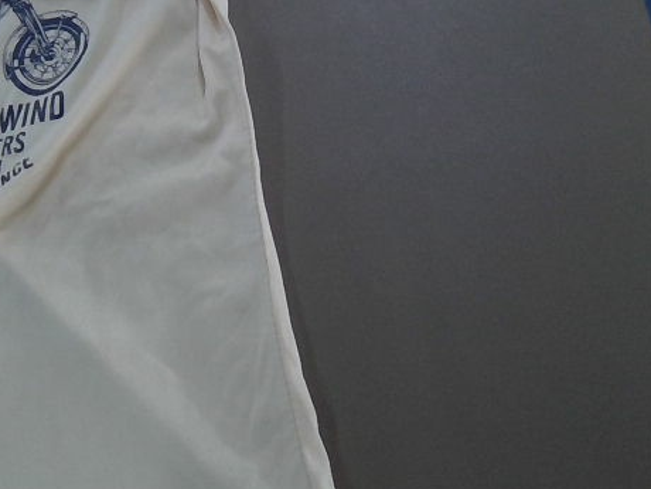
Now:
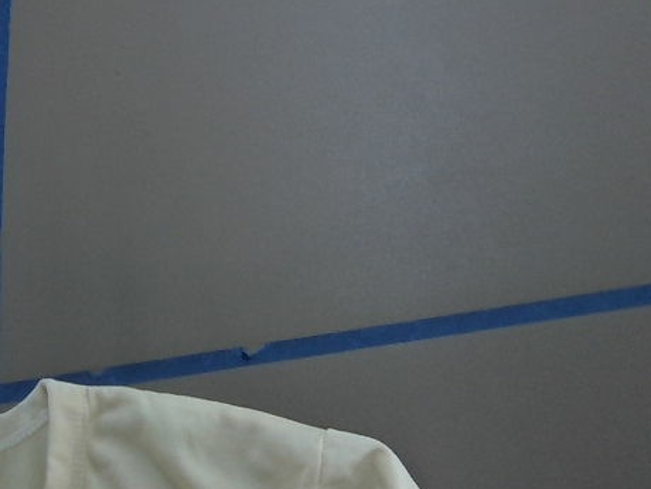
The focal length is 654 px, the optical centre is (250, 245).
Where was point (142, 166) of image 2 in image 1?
out of view
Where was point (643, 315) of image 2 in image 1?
out of view
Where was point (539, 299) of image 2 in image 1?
out of view
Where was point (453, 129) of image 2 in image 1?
out of view
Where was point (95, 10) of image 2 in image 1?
out of view
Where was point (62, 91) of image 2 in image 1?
out of view
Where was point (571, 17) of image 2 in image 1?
out of view
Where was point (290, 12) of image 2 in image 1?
out of view
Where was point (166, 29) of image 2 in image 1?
out of view
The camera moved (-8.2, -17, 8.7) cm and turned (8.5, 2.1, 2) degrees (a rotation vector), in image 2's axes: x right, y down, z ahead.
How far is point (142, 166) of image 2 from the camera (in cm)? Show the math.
Same point in image 1: out of view, so can't triangulate
Depth by eye ≈ 36.7 cm
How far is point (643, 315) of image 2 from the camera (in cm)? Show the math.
Same point in image 1: out of view, so can't triangulate
Depth by eye ≈ 30.4 cm
